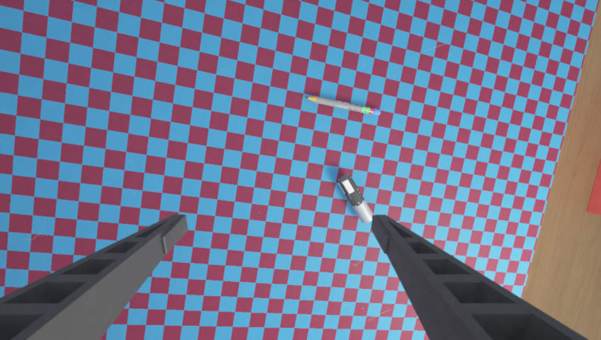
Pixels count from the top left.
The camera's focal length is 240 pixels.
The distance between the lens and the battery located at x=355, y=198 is 30.3 cm.
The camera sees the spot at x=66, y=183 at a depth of 26.0 cm.
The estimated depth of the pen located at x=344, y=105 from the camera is 29.7 cm.
